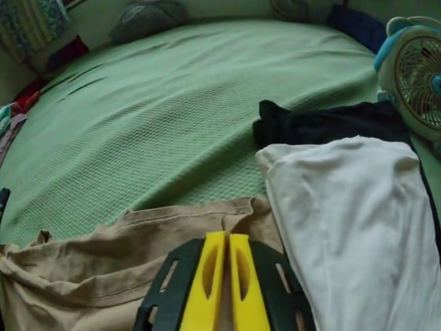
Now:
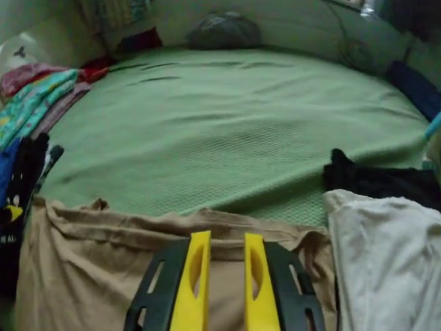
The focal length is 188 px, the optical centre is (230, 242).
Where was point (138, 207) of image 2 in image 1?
[75, 228]
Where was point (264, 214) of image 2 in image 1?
[193, 197]
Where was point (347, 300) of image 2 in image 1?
[302, 275]
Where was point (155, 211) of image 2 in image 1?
[89, 227]
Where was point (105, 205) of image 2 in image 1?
[47, 235]
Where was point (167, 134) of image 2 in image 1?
[92, 142]
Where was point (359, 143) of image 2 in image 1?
[297, 90]
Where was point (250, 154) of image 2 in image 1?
[174, 135]
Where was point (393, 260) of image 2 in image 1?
[355, 212]
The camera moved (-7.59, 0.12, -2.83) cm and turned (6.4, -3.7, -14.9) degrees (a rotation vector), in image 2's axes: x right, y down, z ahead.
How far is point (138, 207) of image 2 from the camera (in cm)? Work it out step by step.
In image 1: (75, 228)
Lens distortion: too large to triangulate
Estimated depth ≈ 31.6 cm
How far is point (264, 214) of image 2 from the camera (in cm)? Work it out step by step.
In image 1: (193, 197)
Lens distortion: small
With the camera's turn undone = (193, 197) rotated by (-6.4, 3.7, 14.9) degrees = (216, 213)
Parallax in x = 216 - 264 = -48 px
Pixels from centre = 216 - 230 = -14 px
Depth = (focal length · move right - pixels from centre · move ahead) / parallax = (188 · (-7.59) - (-14) · (-2.83)) / (-48) = (-1426.92 - 39.62) / (-48) = -1466.54 / (-48) = 30.6 cm
